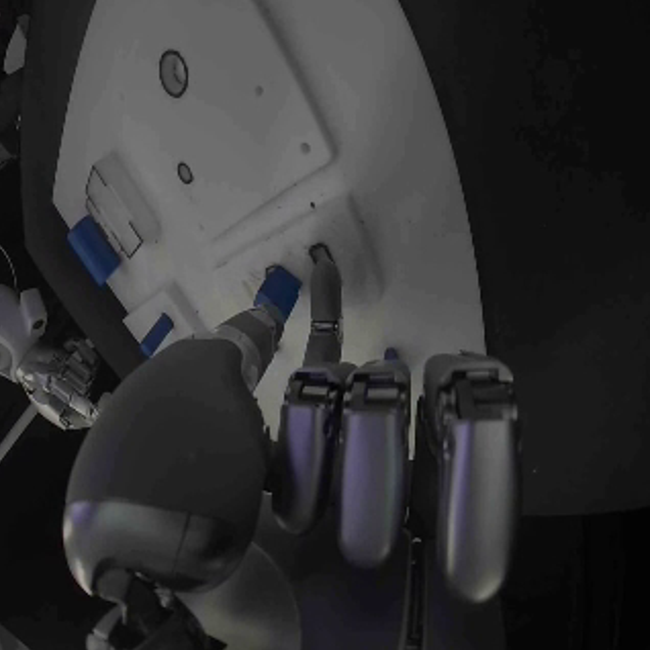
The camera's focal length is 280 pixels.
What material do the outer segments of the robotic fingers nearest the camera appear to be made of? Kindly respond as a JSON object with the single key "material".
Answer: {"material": "metal"}
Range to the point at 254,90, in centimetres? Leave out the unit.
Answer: 11.1
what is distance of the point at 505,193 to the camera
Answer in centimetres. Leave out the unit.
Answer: 11.4
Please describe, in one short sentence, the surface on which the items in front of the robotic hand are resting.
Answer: The items are resting on a pale tabletop with a curved edge.
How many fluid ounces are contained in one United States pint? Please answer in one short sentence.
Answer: One United States pint contains 16 fluid ounces.
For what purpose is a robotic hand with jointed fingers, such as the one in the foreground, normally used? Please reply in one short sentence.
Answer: It is normally used for grasping and manipulating objects.
